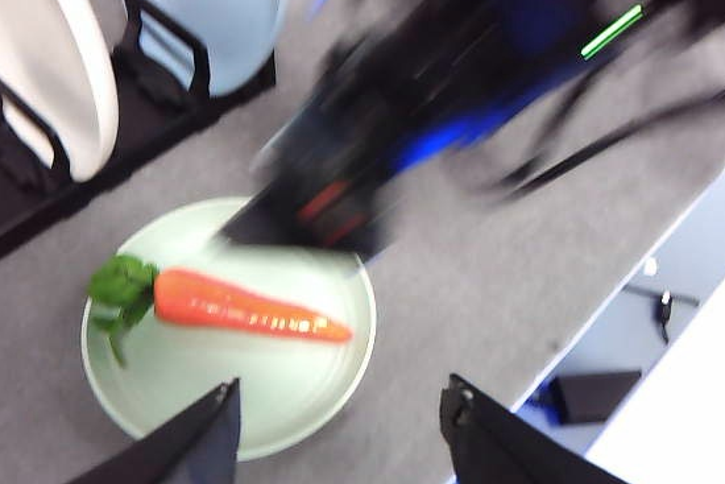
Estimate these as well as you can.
fingertips—the white plate near [297, 383] distance? Reply in plain English.
0.297 m, roughly.
